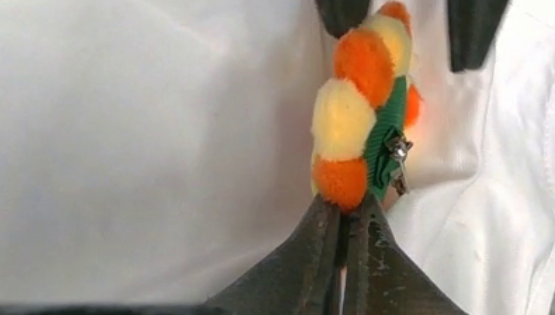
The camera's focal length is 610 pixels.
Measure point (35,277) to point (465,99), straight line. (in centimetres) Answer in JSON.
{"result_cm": 13.1}
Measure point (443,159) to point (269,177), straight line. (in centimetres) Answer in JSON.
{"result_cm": 5.7}
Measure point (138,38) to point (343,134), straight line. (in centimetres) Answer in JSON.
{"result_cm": 7.4}
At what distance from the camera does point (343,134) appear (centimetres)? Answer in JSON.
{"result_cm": 12.9}
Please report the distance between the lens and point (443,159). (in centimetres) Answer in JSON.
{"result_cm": 19.1}
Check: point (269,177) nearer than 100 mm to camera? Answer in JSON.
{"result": false}
